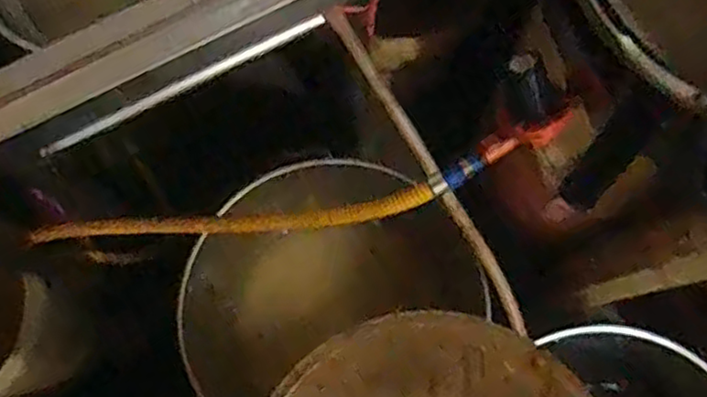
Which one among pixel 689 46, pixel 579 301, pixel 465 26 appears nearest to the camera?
pixel 689 46

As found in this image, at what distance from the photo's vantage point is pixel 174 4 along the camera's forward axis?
62.8 centimetres

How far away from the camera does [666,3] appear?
58.8 cm

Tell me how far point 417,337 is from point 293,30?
40.3cm

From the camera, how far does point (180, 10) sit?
2.055 ft

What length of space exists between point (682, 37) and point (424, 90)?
0.504 m

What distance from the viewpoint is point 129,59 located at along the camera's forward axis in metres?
0.610

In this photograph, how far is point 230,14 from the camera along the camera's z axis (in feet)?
2.027

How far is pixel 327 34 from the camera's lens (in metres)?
1.312

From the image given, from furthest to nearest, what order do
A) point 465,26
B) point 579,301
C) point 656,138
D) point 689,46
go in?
point 465,26
point 579,301
point 656,138
point 689,46

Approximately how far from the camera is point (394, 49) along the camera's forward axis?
108.1cm

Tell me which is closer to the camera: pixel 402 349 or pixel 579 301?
pixel 402 349

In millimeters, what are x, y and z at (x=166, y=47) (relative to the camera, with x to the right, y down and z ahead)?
(-170, -137, 609)

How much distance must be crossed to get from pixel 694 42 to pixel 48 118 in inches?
23.00

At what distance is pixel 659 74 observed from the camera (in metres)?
0.466

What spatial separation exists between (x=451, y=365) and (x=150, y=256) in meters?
0.663

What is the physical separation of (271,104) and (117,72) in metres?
0.765

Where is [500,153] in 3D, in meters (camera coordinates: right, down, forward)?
(0.140, -0.043, 0.640)

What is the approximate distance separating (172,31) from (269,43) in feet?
0.660

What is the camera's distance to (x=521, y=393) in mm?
591

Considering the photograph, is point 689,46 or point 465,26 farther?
point 465,26

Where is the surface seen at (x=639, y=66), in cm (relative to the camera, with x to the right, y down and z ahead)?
(20.1, -9.3, 47.2)
